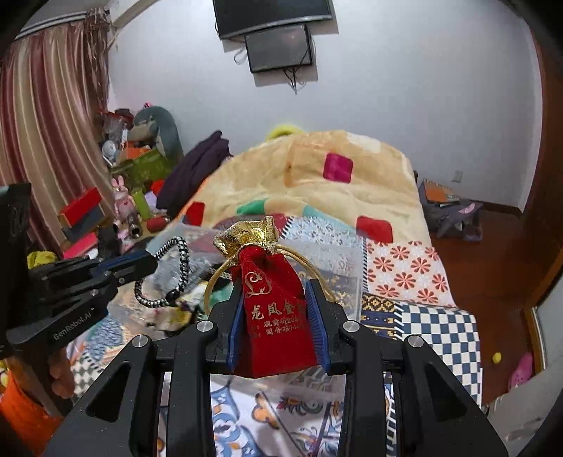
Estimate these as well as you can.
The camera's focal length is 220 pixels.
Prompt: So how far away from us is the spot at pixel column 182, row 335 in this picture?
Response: That's 70 mm.

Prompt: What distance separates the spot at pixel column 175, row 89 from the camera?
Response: 1303 mm or so.

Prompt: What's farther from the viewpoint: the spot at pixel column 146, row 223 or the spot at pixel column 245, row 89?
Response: The spot at pixel column 245, row 89 is farther.

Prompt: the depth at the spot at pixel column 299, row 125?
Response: The camera is 1312 mm from the spot at pixel column 299, row 125.

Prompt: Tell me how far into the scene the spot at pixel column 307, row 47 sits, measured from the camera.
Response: Close to 900 mm.

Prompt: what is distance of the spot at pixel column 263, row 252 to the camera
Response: The camera is 118 mm from the spot at pixel column 263, row 252.

